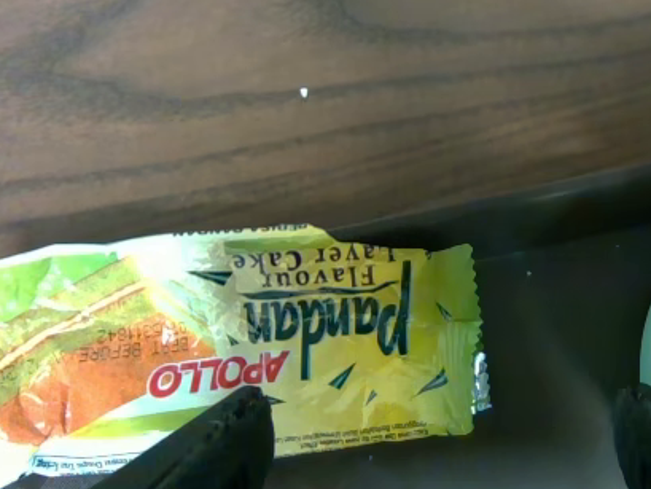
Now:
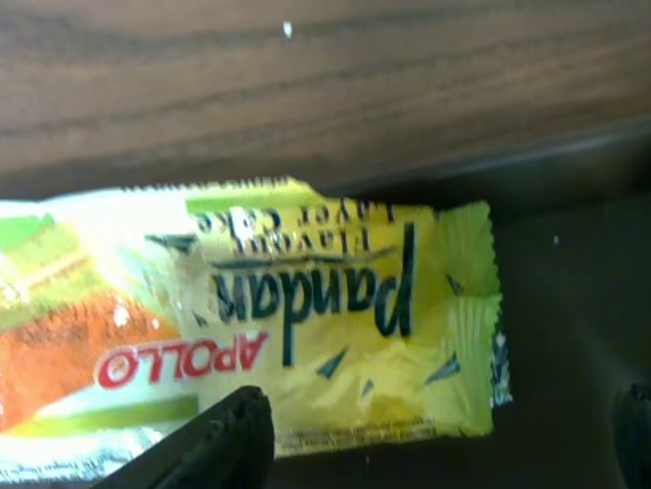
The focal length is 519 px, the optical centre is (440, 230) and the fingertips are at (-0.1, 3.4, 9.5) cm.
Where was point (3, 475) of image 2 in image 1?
[70, 468]
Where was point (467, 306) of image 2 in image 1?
[453, 329]
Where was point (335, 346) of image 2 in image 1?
[344, 362]
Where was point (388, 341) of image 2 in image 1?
[388, 358]
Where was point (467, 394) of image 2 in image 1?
[453, 401]
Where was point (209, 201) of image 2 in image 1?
[243, 243]
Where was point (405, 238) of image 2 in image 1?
[403, 273]
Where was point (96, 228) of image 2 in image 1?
[150, 264]
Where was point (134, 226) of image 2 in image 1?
[181, 263]
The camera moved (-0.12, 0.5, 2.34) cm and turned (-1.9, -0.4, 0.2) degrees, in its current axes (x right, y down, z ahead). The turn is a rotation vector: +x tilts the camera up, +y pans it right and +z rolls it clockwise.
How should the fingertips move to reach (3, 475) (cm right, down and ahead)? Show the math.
Match in image 1: (70, 468)
Lens distortion: small
With the camera's turn undone = (70, 468) rotated by (1.9, 0.4, -0.2) degrees = (82, 448)
Disparity in x = 82 − 3 = 79 px
Pixels from centre = 82 − 440 = -358 px
Depth = (focal length × move right − pixels from centre × move ahead) / disparity = (519 × (-0.12) − (-358) × 2.34) / 79 = (-62.28 − (-837.72)) / 79 = 775.44 / 79 = 9.8 cm
Right of the camera = (x − centre x) × depth / focal length = (3 − 440) × 9.8 / 519 = -8.3 cm
Down from the camera = (y − centre y) × depth / focal length = (475 − 230) × 9.8 / 519 = 4.6 cm
Offset = (right, down, depth) − fingertips = (-8.3, 4.6, 9.8) − (-0.1, 3.4, 9.5) = (-8.2, 1.2, 0.3) cm
If I closed now, would that point be between the fingertips? no
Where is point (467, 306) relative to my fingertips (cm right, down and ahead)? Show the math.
Match in image 1: (453, 329)
Lens distortion: small
With the camera's turn undone = (453, 329) rotated by (1.9, 0.4, -0.2) degrees = (457, 311)
Disparity in x = 457 − 467 = -10 px
Pixels from centre = 457 − 440 = 17 px
Depth = (focal length × move right − pixels from centre × move ahead) / disparity = (519 × (-0.12) − 17 × 2.34) / (-10) = (-62.28 − 39.78) / (-10) = -102.06 / (-10) = 10.2 cm
Right of the camera = (x − centre x) × depth / focal length = (467 − 440) × 10.2 / 519 = 0.5 cm
Down from the camera = (y − centre y) × depth / focal length = (306 − 230) × 10.2 / 519 = 1.5 cm
Offset = (right, down, depth) − fingertips = (0.5, 1.5, 10.2) − (-0.1, 3.4, 9.5) = (0.6, -1.9, 0.7) cm
If I closed now, would that point be between the fingertips? maybe
